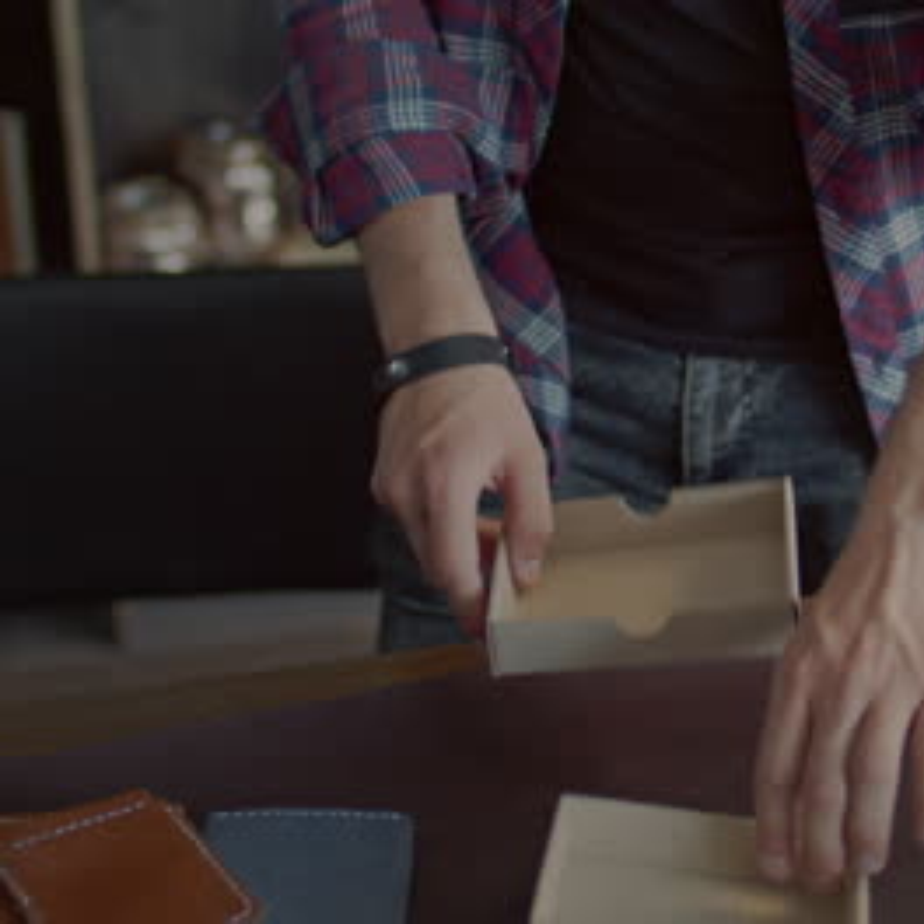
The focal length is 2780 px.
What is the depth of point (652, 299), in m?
1.324
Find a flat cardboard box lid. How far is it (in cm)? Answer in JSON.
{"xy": [652, 582], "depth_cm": 115.8}
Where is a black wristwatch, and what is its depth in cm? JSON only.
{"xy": [439, 362], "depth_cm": 115.8}
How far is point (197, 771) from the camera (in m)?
1.106
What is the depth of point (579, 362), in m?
1.353
